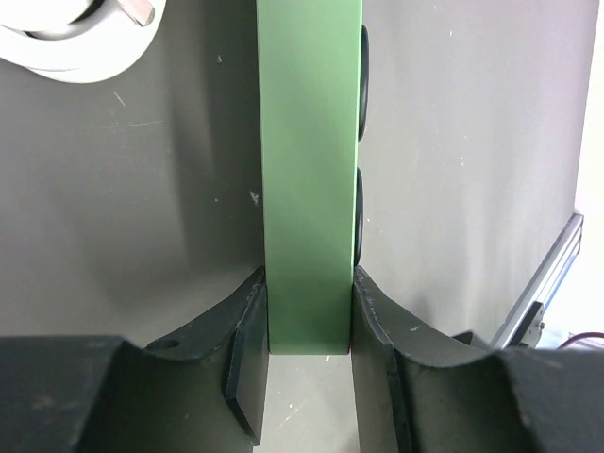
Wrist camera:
### Pixel (304, 88) — depth, in centimeters? Return JSON.
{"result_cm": 10.2}

### From pixel (316, 60), how far is pixel (411, 158), in centimeters? Return JSON.
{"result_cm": 13.4}

### What distance separates pixel (302, 80) from the camera, in centimeters? Return JSON.
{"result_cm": 10.1}

### Pixel (342, 411) and pixel (33, 49): distance, in centimeters? Return JSON.
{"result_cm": 22.8}

### Find the distance between pixel (342, 411) and the camera. Measure in centimeters. Return JSON.
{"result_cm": 22.7}

### How far back from the lens is pixel (33, 49), in centimeters? Return JSON.
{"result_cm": 8.0}

### How far does pixel (302, 80) sit from pixel (304, 88), in centimeters? Return JSON.
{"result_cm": 0.2}

